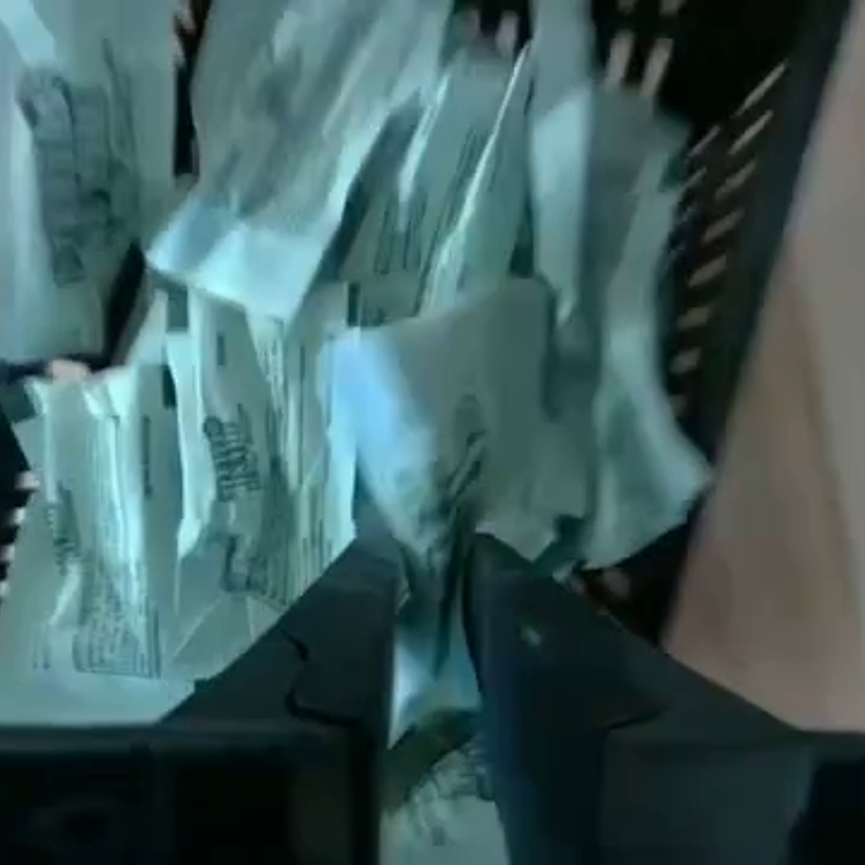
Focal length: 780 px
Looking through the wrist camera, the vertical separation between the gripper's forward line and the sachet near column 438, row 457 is 0.7 inches up.
